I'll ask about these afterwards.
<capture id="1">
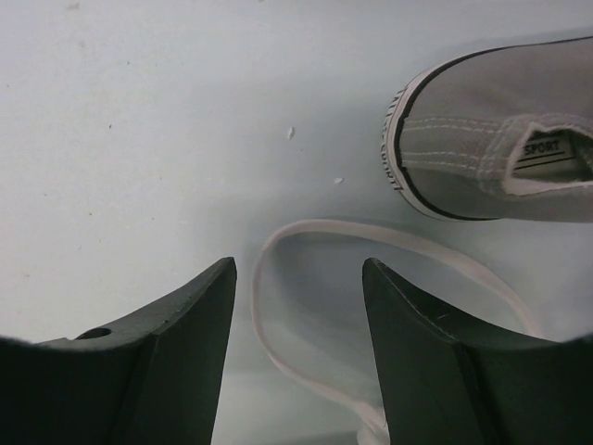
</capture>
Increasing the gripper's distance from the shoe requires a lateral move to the left.
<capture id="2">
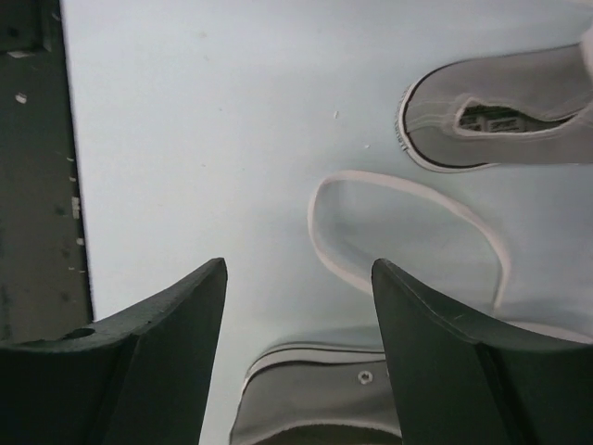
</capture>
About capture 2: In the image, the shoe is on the right.
